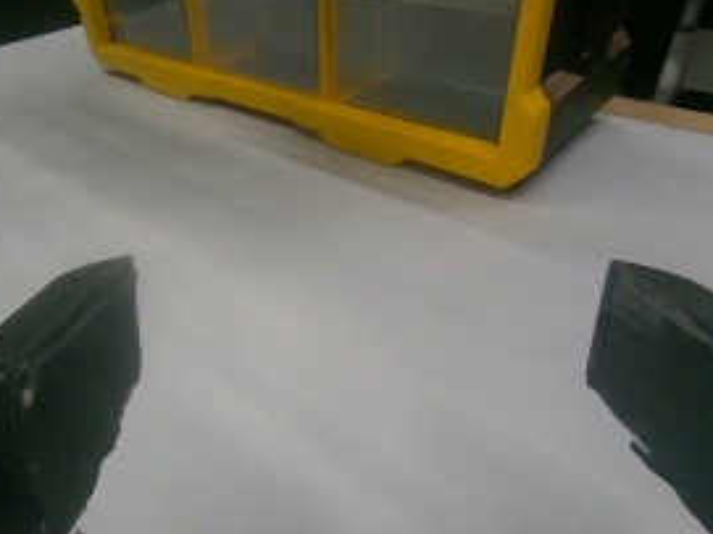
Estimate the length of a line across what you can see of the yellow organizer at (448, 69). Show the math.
Real size ≈ 38.3 cm
Edge pixels: (109, 67), (624, 67)
Size in pixels = 624 − 109 = 515 px
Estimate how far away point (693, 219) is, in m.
0.28
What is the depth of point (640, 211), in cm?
28.5
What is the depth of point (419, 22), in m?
0.29
